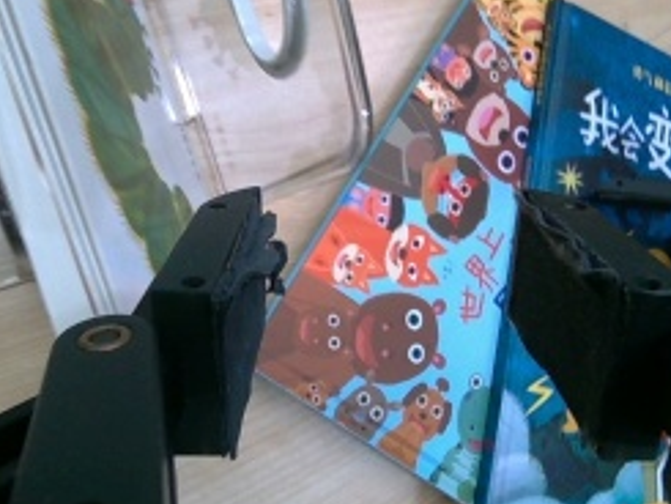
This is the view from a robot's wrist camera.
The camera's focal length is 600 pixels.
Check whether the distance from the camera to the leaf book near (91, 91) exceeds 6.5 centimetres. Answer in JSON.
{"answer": true}

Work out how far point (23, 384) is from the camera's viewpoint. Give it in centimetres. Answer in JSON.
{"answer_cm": 23.1}

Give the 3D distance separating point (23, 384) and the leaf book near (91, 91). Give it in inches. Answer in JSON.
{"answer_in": 5.2}

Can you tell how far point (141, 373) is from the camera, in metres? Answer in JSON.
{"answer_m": 0.065}

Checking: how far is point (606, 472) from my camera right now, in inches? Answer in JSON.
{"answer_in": 12.6}

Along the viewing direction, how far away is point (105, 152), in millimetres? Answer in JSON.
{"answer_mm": 153}

